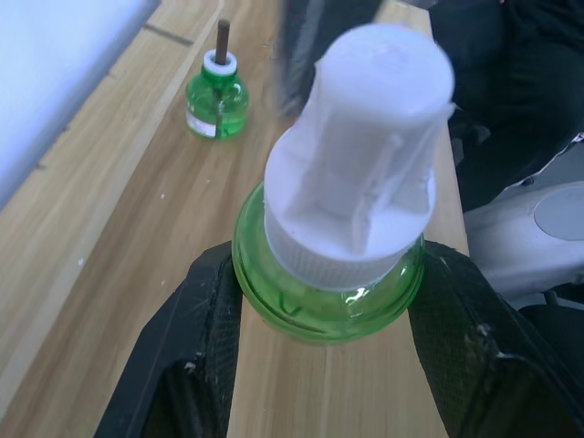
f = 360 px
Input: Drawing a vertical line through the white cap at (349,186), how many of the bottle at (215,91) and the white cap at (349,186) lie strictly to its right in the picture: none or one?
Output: none
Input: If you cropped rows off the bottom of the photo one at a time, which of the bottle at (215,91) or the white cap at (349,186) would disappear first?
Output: the white cap
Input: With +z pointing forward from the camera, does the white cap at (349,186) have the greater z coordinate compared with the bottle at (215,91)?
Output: no
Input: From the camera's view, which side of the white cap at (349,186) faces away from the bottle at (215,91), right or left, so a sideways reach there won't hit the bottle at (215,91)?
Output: right
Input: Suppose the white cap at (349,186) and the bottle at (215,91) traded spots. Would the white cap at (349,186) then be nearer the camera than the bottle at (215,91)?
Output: no
